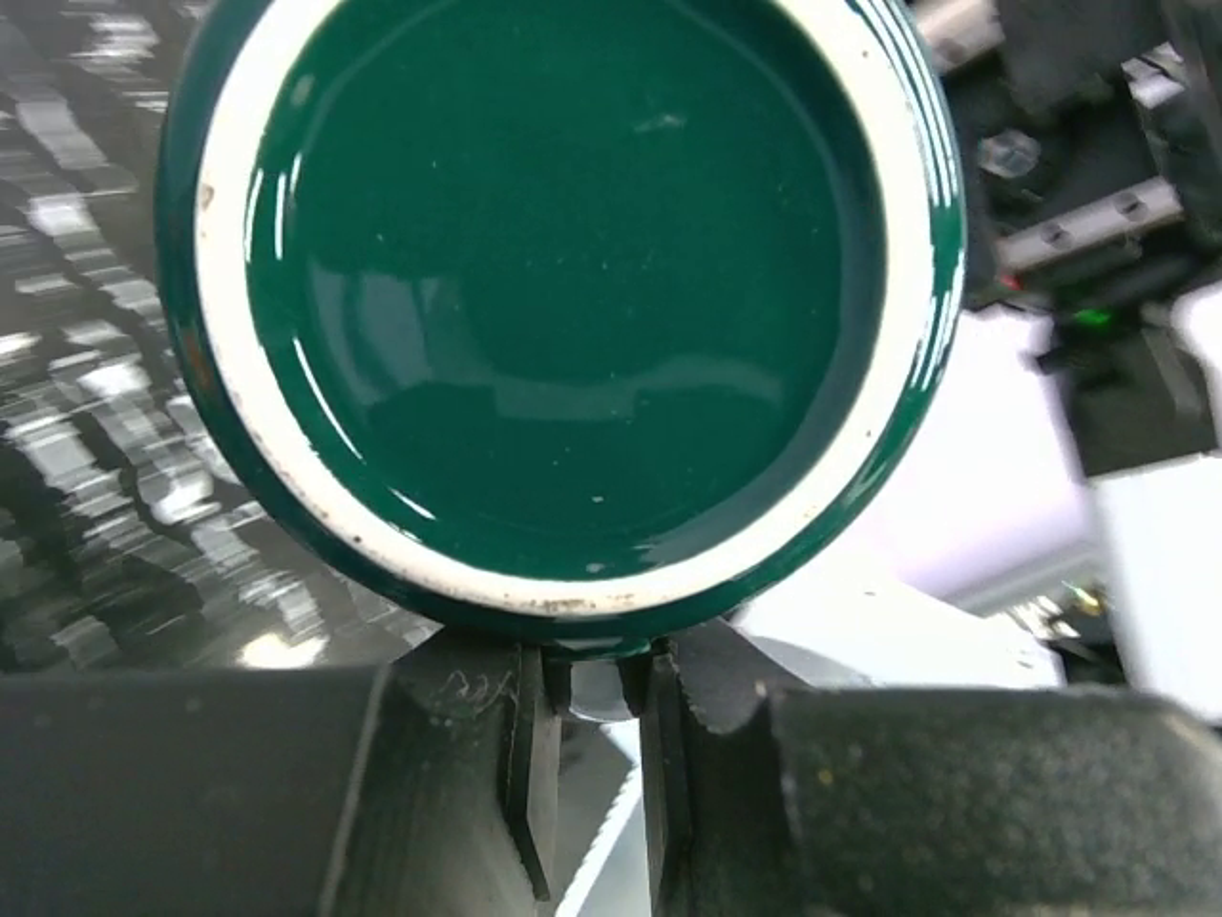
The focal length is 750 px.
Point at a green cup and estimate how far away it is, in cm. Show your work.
Location: (562, 297)
Endpoints: (170, 321), (953, 321)
Size in the image = 953 - 170 = 783 px
Actual size ≈ 8.1 cm
Distance = focal length × actual size / size in the image = 750 × 8.1 / 783 = 7.8 cm
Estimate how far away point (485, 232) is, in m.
0.082
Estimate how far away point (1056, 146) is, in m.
0.234
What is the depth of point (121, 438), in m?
0.380
